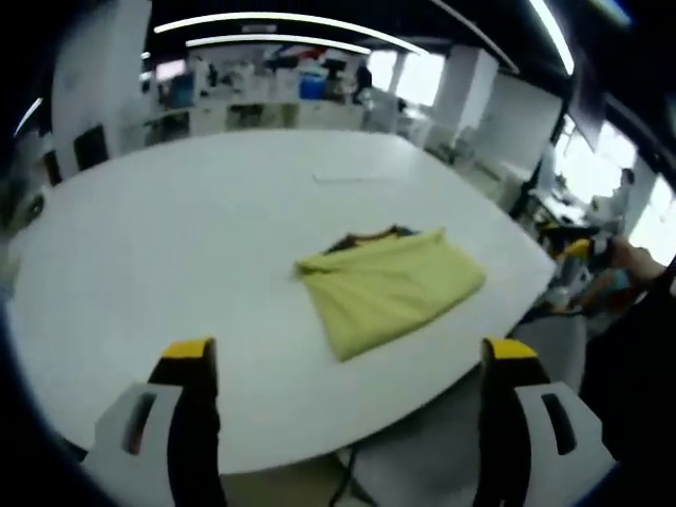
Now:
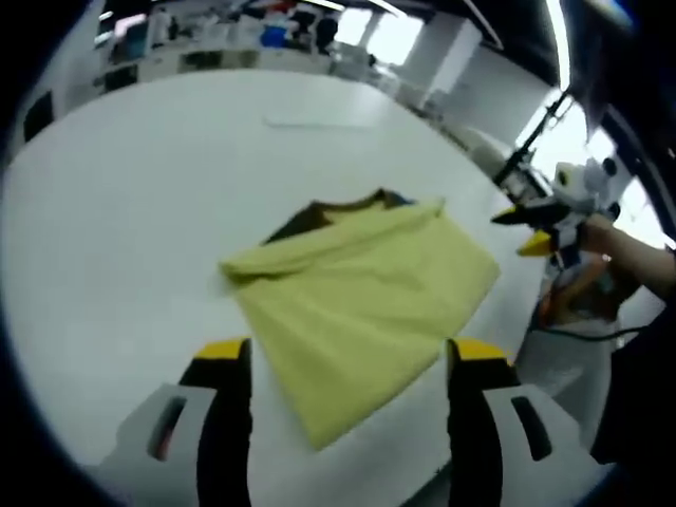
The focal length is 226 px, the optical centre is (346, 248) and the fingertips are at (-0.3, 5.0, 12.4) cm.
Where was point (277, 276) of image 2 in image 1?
[328, 271]
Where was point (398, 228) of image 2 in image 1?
[405, 248]
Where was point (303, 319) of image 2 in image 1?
[342, 294]
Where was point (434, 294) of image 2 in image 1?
[426, 286]
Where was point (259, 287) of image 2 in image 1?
[317, 277]
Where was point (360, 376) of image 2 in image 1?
[372, 324]
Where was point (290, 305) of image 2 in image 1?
[335, 287]
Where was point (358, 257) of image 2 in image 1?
[377, 264]
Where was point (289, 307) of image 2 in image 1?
[334, 287]
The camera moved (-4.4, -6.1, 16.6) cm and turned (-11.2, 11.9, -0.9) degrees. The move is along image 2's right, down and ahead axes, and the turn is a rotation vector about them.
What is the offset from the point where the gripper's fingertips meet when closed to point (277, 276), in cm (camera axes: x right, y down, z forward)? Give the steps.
Match in image 1: (328, 271)
Lens distortion: small
With the camera's turn undone = (328, 271) rotated by (11.2, -11.9, 0.9) degrees = (279, 226)
Parallax in y = 226 − 276 = -50 px
Pixels from centre = 226 − 248 = -22 px
Depth = (focal length × move down − pixels from centre × move ahead) / parallax = (226 × (-6.1) − (-22) × 16.6) / (-50) = (-1378.6 − (-365.2)) / (-50) = -1013.4 / (-50) = 20.3 cm
Right of the camera ≈ -6.4 cm
Down from the camera ≈ 2.6 cm
Offset = (right, down, depth) − fingertips = (-6.4, 2.6, 20.3) − (-0.3, 5.0, 12.4) = (-6.1, -2.4, 7.9) cm
Between the fingers? no
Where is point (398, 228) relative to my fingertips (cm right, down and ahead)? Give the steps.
Match in image 1: (405, 248)
Lens distortion: small
With the camera's turn undone = (405, 248) rotated by (11.2, -11.9, 0.9) degrees = (358, 204)
Parallax in x = 358 − 398 = -40 px
Pixels from centre = 358 − 346 = 12 px
Depth = (focal length × move right − pixels from centre × move ahead) / parallax = (226 × (-4.4) − 12 × 16.6) / (-40) = (-994.4 − 199.2) / (-40) = -1193.6 / (-40) = 29.8 cm
Right of the camera ≈ 7.1 cm
Down from the camera ≈ -2.7 cm
Offset = (right, down, depth) − fingertips = (7.1, -2.7, 29.8) − (-0.3, 5.0, 12.4) = (7.4, -7.7, 17.4) cm
Between the fingers? no
